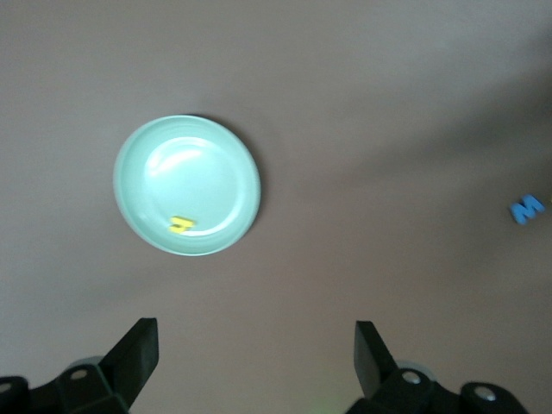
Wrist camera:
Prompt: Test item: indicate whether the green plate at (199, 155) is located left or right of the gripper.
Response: left

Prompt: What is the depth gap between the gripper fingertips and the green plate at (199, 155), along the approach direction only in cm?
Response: 31.9 cm

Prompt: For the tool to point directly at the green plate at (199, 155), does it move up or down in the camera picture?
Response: up

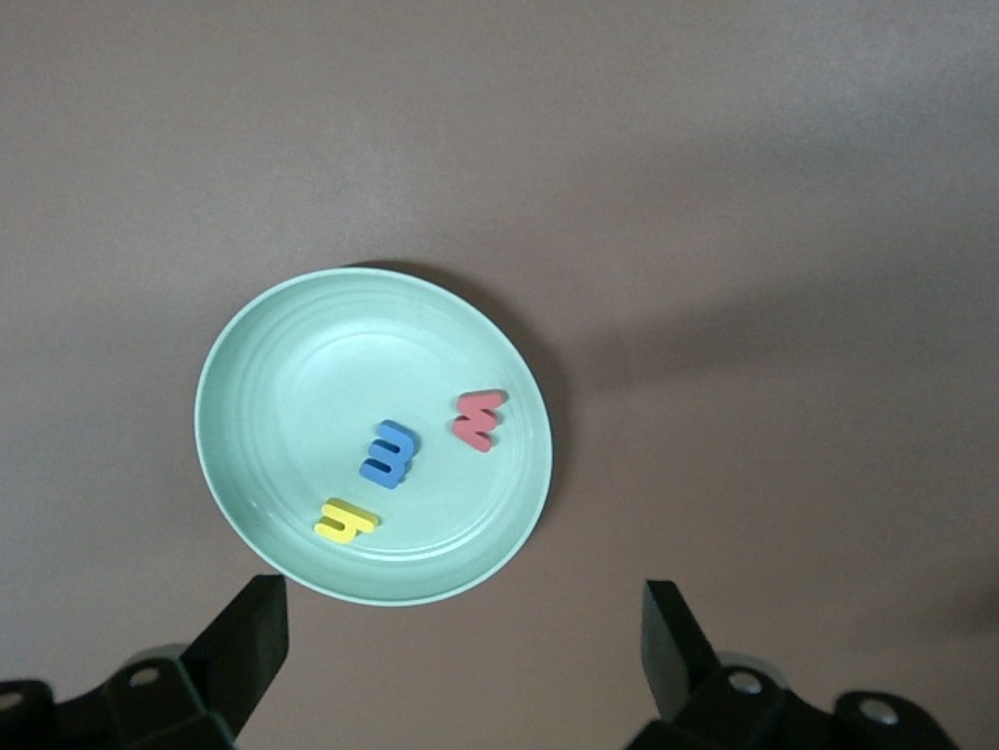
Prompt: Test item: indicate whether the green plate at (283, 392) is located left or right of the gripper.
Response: left

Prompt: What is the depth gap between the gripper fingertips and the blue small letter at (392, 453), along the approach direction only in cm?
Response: 18.3 cm

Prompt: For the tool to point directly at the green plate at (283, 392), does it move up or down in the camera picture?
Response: up

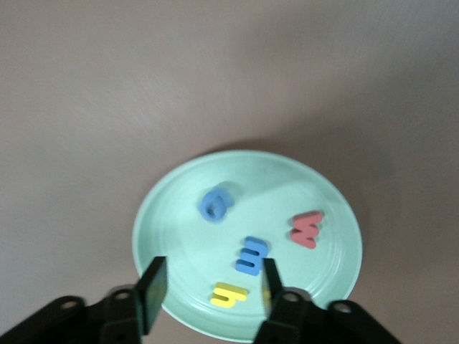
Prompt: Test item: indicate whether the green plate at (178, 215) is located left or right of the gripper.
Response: left

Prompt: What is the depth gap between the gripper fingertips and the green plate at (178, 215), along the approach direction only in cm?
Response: 9.7 cm

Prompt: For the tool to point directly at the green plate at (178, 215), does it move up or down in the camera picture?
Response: up

